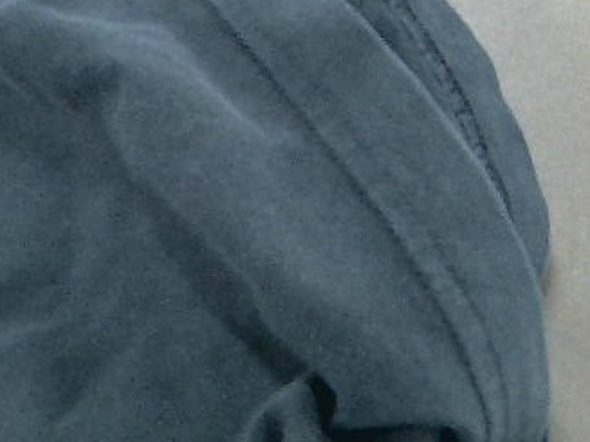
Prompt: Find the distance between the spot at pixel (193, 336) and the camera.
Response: 178 millimeters

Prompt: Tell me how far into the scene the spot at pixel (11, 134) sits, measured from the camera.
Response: 199 millimeters

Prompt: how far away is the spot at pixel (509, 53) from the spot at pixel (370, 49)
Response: 41 millimeters

